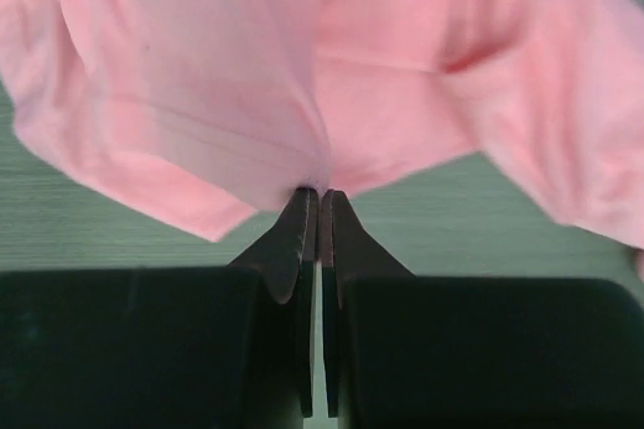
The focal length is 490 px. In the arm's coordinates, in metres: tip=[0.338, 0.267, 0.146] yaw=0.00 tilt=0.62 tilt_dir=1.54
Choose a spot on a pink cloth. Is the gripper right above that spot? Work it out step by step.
Pink cloth: at (167, 24)
Where the gripper would land: (319, 122)
Offset right in the image ≈ -0.068 m
Offset up in the image ≈ 0.052 m
Image right, in the arm's axes = (cos(yaw), sin(yaw)) = (cos(0.00), sin(0.00)) = (1.000, 0.000)
Image up, in the arm's axes = (-sin(yaw), cos(yaw)) = (0.000, 1.000)
Move = offset right × image right + offset up × image up = -0.068 × (1.000, 0.000) + 0.052 × (0.000, 1.000) = (-0.068, 0.052) m
Goal = tip + move = (0.338, 0.267) + (-0.068, 0.052) = (0.270, 0.319) m
Length of the move = √((-0.068)² + 0.052²) = 0.086 m
Lined up (within 0.02 m)? 0.086 ≥ 0.02, so no
